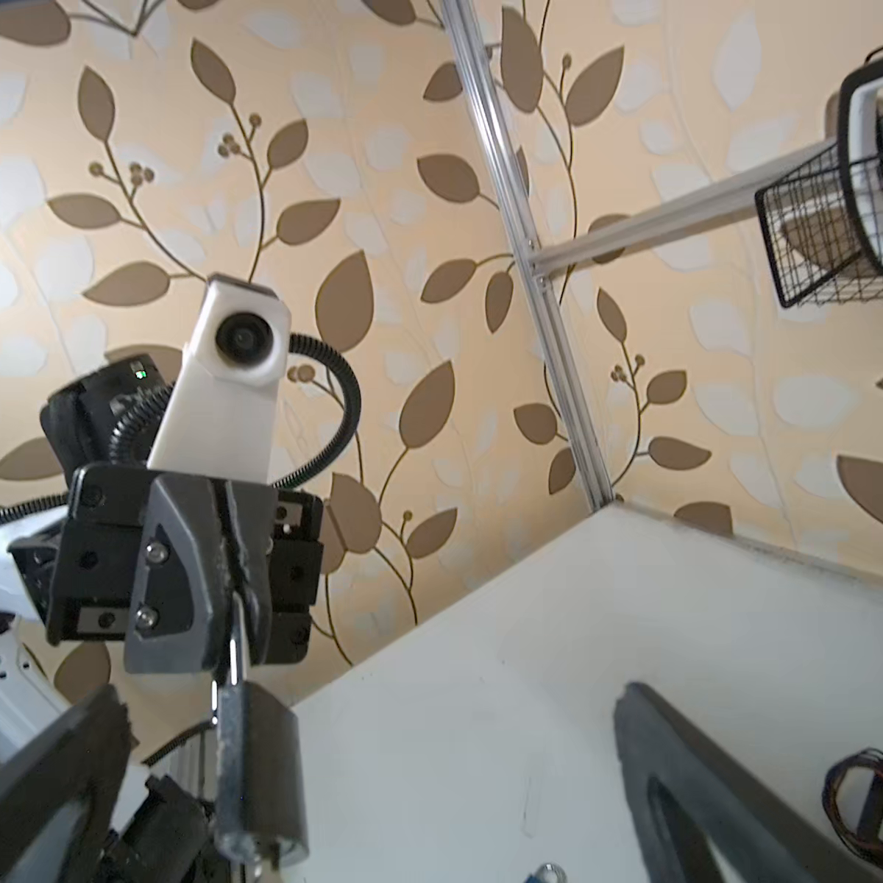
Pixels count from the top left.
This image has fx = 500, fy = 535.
Question: What's the fingertip-to-target distance if the target is the padlock at (272, 771)? I need it in cm. Digits only.
Answer: 3.1

